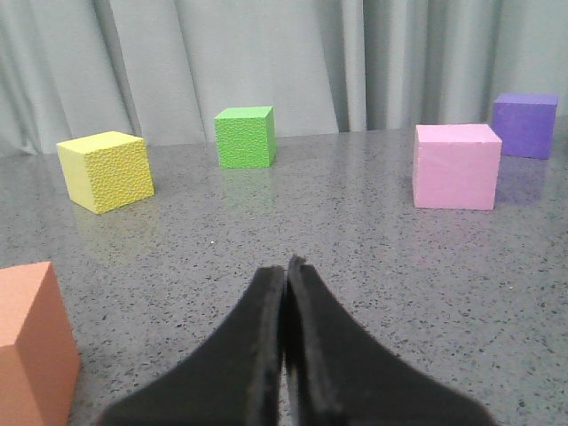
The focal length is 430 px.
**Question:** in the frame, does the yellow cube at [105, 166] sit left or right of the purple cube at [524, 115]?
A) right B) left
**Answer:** B

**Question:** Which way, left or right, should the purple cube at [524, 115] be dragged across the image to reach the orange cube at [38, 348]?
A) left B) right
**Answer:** A

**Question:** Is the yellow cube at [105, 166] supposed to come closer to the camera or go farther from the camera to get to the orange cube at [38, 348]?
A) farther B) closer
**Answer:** B

